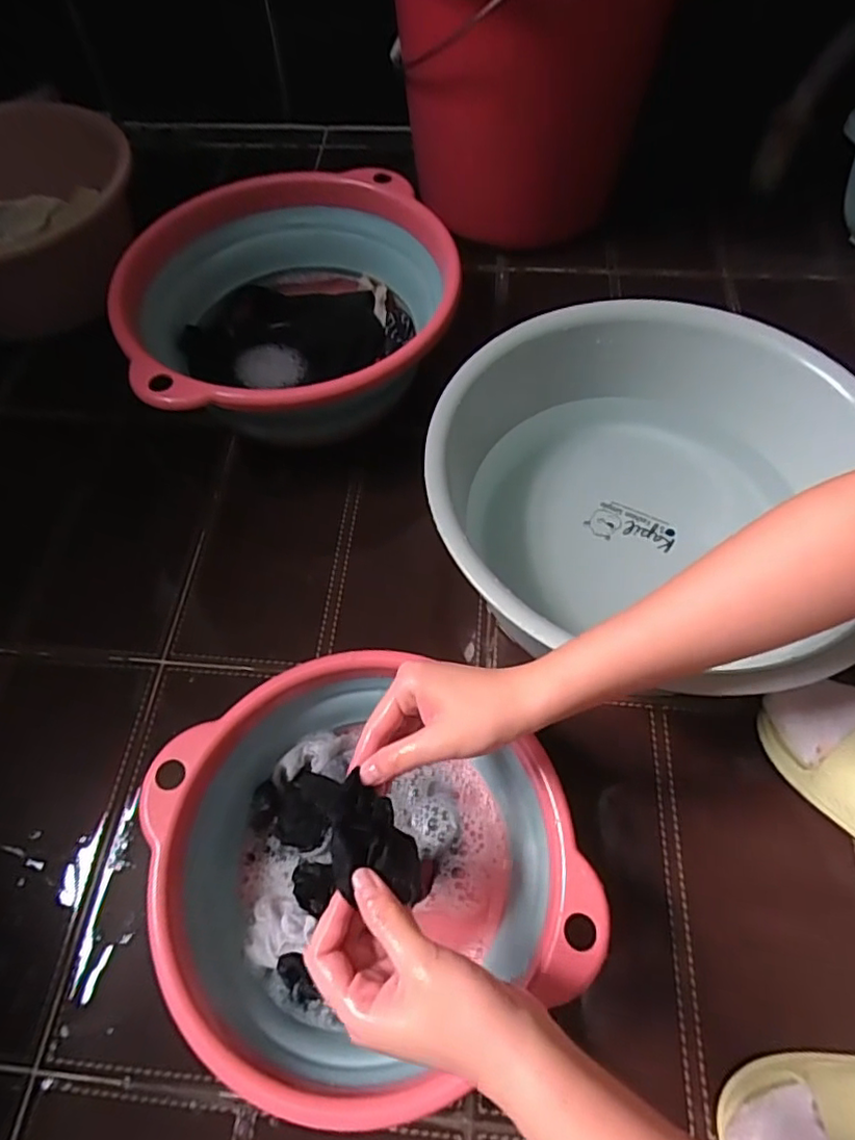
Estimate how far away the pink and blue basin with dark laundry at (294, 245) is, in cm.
68.4
